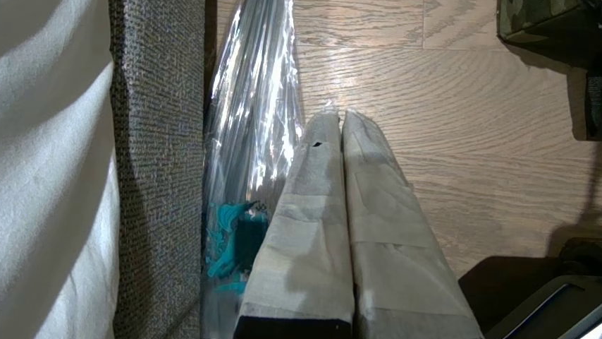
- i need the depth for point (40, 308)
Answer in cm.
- 19.5 centimeters
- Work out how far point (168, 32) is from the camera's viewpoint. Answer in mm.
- 344 millimeters
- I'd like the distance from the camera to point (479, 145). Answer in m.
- 0.592 meters
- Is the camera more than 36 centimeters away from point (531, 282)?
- Yes
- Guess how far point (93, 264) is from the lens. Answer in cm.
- 23.3 centimeters
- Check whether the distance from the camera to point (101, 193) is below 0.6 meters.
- Yes
